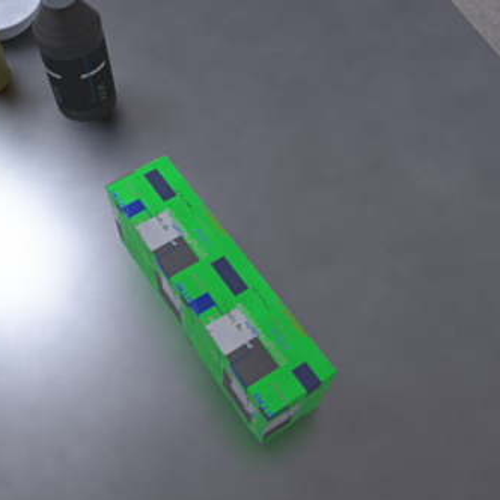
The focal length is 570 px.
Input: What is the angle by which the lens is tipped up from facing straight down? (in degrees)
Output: Approx. 31°
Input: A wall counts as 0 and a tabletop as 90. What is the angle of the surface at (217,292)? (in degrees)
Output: Approx. 90°
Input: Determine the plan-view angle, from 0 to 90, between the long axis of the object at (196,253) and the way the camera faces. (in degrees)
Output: Approx. 40°
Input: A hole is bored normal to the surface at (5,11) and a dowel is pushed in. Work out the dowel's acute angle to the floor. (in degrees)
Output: Approx. 90°
